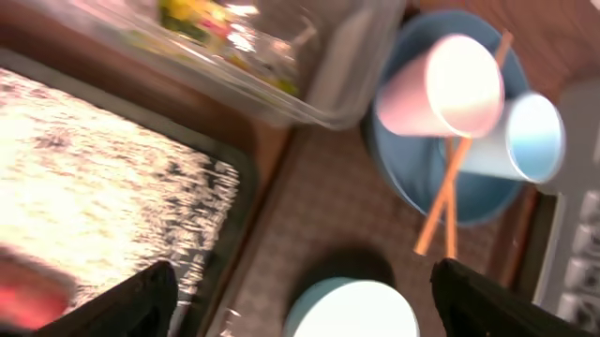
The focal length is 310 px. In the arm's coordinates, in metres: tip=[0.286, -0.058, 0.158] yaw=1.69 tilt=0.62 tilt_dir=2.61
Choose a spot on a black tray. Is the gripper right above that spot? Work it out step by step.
Black tray: at (197, 317)
Where the gripper would land: (220, 213)
Offset right in the picture: about -0.018 m
Offset up in the picture: about -0.080 m
Picture right, in the arm's axes = (cos(yaw), sin(yaw)) = (cos(1.69), sin(1.69)) = (-0.119, 0.993)
Picture up, in the arm's axes = (-sin(yaw), cos(yaw)) = (-0.993, -0.119)
Move = offset right * picture right + offset up * picture up = -0.018 * (-0.119, 0.993) + (-0.080) * (-0.993, -0.119) = (0.082, -0.008) m
Target = tip + move = (0.286, -0.058) + (0.082, -0.008) = (0.368, -0.066) m
Distance to move = sqrt(0.082^2 + (-0.008)^2) = 0.082 m
Lined up (within 0.02 m)? 0.082 >= 0.02, so no
